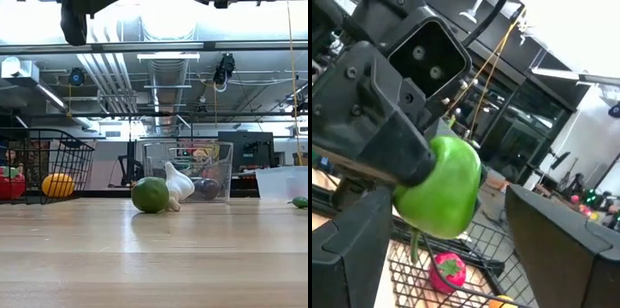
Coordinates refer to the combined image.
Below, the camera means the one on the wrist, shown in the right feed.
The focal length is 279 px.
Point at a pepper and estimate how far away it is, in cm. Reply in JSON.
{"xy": [439, 192], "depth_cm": 9.5}
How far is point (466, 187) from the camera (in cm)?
9.5
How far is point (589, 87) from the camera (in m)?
4.868
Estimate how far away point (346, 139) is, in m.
0.126
